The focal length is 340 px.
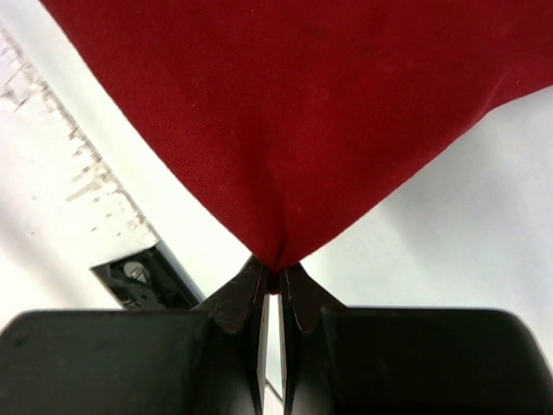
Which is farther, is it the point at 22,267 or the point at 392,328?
the point at 22,267

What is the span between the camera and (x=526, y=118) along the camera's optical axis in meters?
0.17

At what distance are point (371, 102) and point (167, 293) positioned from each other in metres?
0.26

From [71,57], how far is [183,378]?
0.907 feet

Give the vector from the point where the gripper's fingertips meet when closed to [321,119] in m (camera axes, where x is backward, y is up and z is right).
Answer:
(-0.020, 0.064, 0.024)

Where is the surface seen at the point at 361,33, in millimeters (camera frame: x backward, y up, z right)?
(-161, 82, 42)

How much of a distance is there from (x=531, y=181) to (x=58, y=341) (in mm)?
230

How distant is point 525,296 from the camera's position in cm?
22.7

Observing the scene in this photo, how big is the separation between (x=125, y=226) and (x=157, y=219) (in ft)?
0.13

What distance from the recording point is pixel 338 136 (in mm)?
169

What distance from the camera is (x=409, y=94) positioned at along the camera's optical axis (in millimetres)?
164

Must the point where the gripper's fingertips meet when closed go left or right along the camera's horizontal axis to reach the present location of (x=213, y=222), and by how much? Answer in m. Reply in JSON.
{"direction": "left", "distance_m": 0.049}

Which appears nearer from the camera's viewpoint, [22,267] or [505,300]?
[505,300]

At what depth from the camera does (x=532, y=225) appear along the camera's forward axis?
202mm

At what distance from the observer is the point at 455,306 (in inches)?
9.78

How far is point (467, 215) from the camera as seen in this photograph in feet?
0.69

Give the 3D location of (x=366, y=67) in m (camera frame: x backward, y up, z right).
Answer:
(-0.165, 0.067, 0.045)

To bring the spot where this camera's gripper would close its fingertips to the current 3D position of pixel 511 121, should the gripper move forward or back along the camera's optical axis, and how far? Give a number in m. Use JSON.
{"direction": "forward", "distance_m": 0.029}

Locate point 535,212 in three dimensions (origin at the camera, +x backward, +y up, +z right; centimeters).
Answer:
(-19.7, -0.4, 15.4)

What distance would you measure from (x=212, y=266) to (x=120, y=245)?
10.0 centimetres

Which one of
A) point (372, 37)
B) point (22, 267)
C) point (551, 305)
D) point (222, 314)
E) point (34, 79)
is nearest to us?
point (222, 314)

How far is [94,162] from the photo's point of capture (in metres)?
0.29

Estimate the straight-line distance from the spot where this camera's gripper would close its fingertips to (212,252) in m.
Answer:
0.16

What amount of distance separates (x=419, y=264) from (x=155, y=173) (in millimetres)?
213

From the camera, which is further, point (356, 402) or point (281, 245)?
point (281, 245)

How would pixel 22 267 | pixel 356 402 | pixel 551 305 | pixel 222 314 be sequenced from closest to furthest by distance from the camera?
1. pixel 356 402
2. pixel 222 314
3. pixel 551 305
4. pixel 22 267

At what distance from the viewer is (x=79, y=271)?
387 mm
